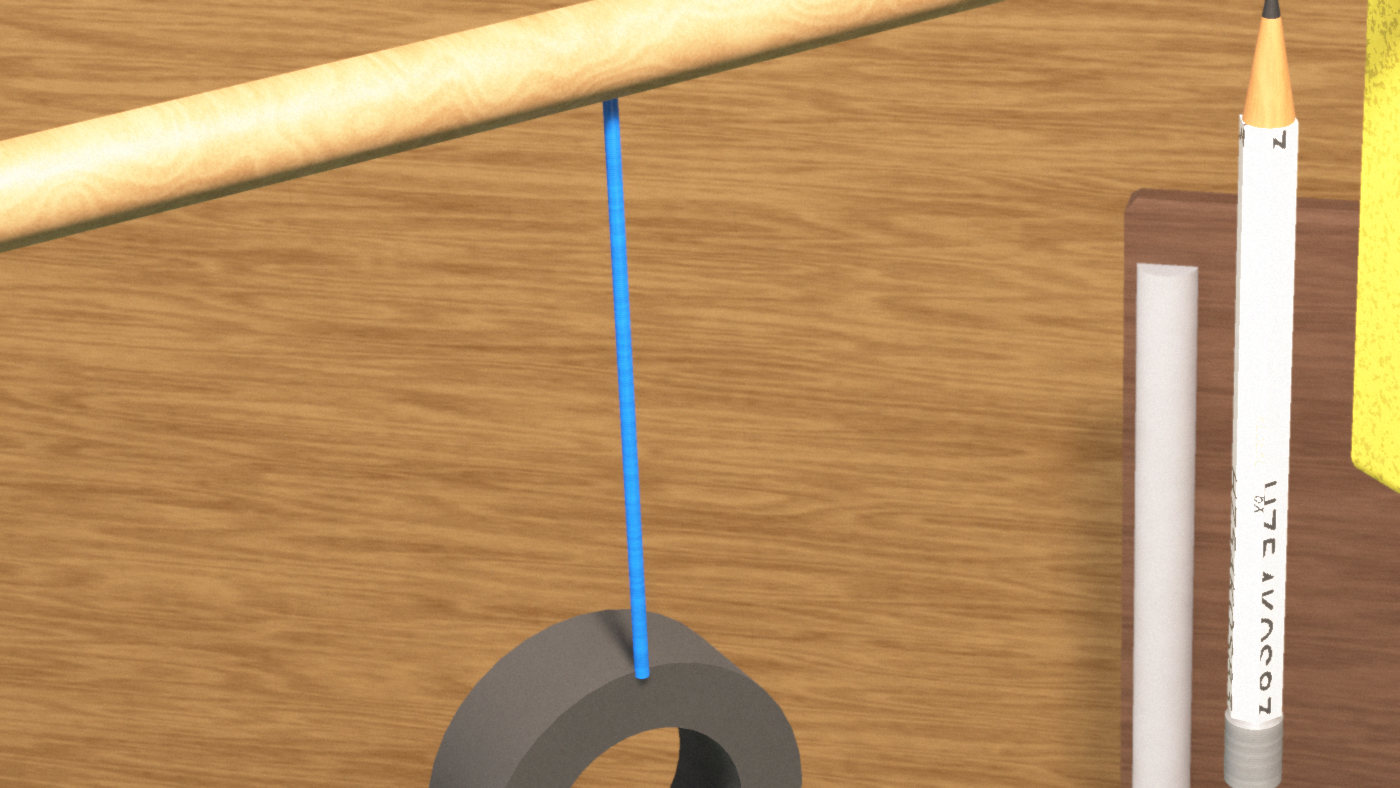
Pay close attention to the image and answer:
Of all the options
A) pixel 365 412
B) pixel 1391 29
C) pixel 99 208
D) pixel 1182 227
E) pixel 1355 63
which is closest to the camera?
pixel 99 208

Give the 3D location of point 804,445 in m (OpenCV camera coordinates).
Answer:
(0.070, 0.034, 2.576)

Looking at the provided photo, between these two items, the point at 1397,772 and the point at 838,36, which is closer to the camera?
the point at 838,36

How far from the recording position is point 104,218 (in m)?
0.473

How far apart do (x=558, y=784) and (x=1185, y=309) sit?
1.228m

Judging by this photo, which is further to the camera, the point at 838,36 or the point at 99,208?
the point at 838,36

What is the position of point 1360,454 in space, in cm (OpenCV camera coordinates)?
(11.2, 1.0, 65.3)

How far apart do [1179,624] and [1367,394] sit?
118.4 cm

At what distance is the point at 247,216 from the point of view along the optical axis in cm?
260.7

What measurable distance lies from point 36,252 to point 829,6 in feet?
7.210

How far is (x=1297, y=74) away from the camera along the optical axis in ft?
7.796

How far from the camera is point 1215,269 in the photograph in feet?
5.734

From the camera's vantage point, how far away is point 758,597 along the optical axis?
263.7 centimetres

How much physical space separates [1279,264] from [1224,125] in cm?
184.6

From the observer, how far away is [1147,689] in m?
1.838

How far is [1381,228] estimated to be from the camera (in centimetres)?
63.2

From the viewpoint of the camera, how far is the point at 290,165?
1.586 ft
